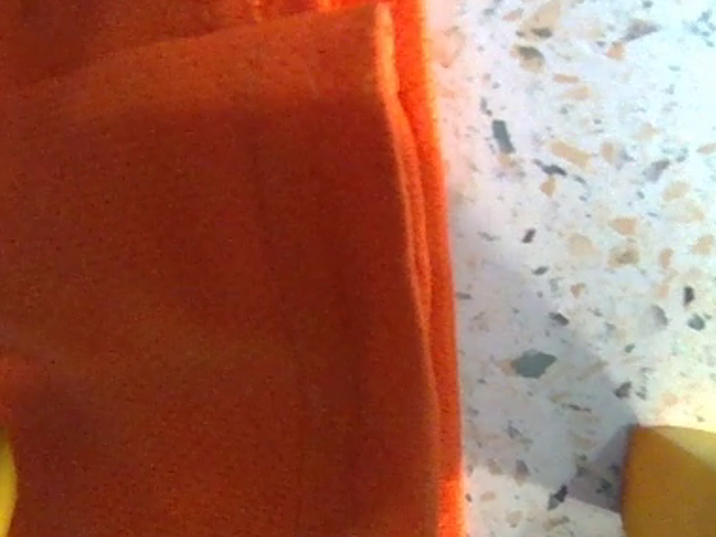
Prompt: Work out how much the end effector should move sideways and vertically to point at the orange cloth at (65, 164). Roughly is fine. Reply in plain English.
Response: The horizontal and vertical correction to target the orange cloth at (65, 164) is 0.03 meters to the left and 0.04 meters up.

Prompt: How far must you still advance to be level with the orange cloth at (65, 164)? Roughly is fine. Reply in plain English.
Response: The gripper's remaining advance to be level with the orange cloth at (65, 164) is 0.01 meters.

